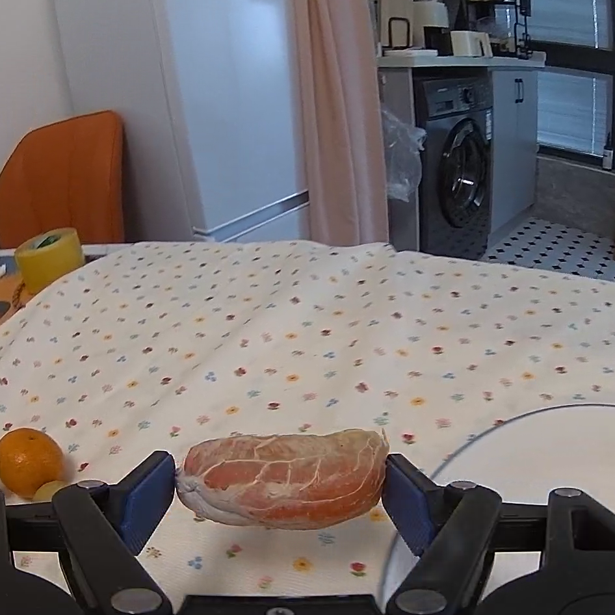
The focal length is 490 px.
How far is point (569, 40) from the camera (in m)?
1.856
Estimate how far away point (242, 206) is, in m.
1.067
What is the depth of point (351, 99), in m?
1.093
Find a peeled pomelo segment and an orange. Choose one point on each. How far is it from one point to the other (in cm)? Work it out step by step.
Peeled pomelo segment: at (283, 485), depth ≈ 12.6 cm
Orange: at (29, 461), depth ≈ 23.8 cm
Difference in the image plane ≈ 14.3 cm
Depth difference = 23.8 - 12.6 = 11.2 cm
Straight-line distance = sqrt(difference in the image plane^2 + depth difference^2) = sqrt(14.3^2 + 11.2^2) = 18.2 cm
